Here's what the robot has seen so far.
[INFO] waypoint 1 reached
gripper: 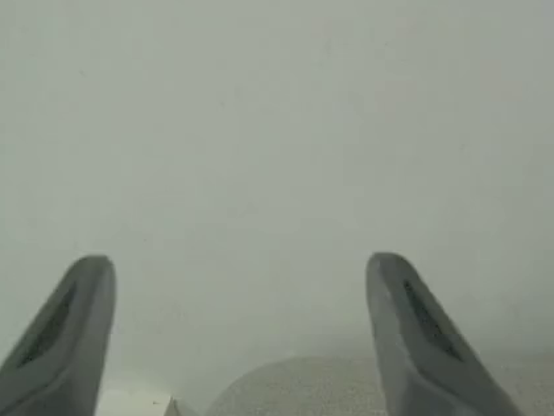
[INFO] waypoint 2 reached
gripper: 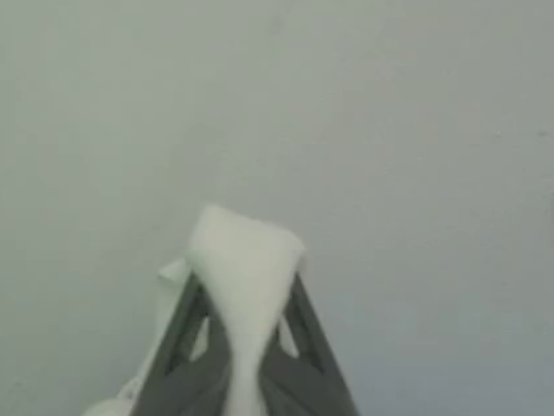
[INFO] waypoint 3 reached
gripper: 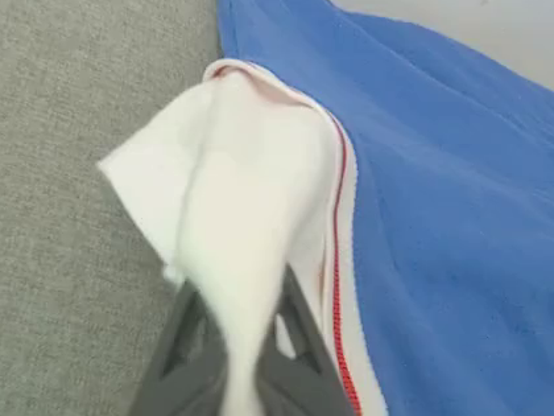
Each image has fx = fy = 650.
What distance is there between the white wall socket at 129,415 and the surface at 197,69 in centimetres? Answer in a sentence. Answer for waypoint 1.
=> Between the white wall socket at 129,415 and the surface at 197,69, the distance is 43.9 cm.
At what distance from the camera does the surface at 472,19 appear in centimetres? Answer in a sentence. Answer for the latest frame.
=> Seen from the camera, the surface at 472,19 lies at a depth of 50.0 cm.
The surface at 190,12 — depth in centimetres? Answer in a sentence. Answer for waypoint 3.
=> From the lens, the surface at 190,12 is about 28.8 cm away.
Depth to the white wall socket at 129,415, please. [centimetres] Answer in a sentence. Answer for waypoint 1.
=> The camera is separated from the white wall socket at 129,415 by 76.2 cm.
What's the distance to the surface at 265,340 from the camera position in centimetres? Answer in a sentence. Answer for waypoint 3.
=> The surface at 265,340 lies at roughly 8.3 cm from the camera.
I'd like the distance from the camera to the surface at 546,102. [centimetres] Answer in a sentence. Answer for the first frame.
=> The surface at 546,102 appears at a camera distance of 48.5 cm.
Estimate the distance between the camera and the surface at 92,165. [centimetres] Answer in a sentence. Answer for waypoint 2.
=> The distance from the camera to the surface at 92,165 is 22.5 cm.
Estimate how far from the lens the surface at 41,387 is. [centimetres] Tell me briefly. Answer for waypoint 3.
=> The depth of the surface at 41,387 is 16.9 cm.
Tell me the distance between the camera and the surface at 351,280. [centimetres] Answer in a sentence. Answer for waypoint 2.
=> The camera sees the surface at 351,280 at a depth of 24.7 cm.
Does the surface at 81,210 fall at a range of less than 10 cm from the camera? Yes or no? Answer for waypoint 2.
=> No.
